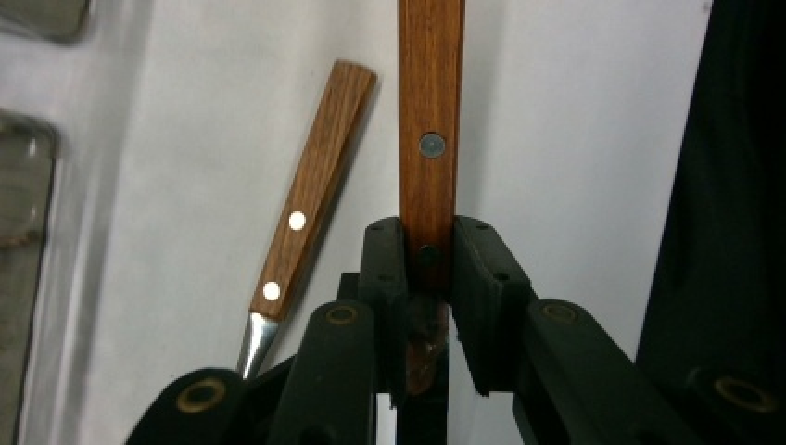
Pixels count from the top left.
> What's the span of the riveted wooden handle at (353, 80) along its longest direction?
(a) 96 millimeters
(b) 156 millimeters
a
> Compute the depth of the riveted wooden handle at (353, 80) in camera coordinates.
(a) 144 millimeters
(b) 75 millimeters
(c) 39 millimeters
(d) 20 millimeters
a
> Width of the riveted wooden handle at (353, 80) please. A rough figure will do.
15 millimeters
